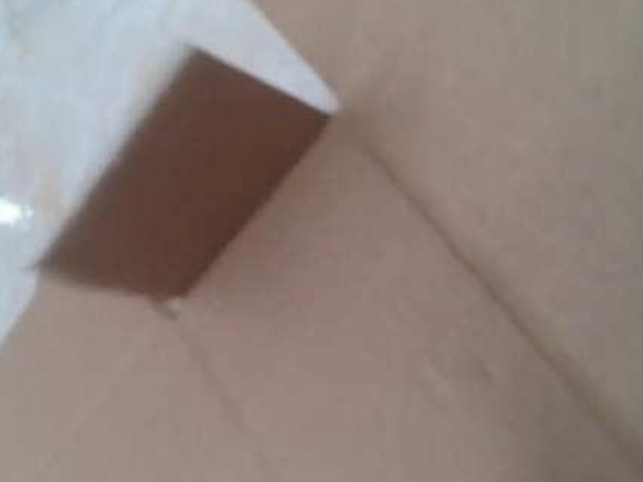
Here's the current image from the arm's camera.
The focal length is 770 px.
Prompt: Determine the distance from the point at (112, 444) to the point at (619, 369). (Unit: cm) Tell me briefly.
Response: Around 11.7 cm.

Prompt: Which has the larger depth value, the point at (56, 466) or the point at (619, 369)? Answer in a sentence.
Response: The point at (56, 466) is further.

Prompt: Which of the point at (112, 444) or the point at (543, 6) is the shorter distance from the camera? Tell me briefly.
Response: the point at (543, 6)

Prompt: 37 cm: is the point at (398, 2) farther than that from the camera? (Y/N)
Response: N

Prompt: What's the z-distance of the point at (395, 264) from the camera? (Unit: cm) Answer in a sentence.
Response: The camera is 14.7 cm from the point at (395, 264).

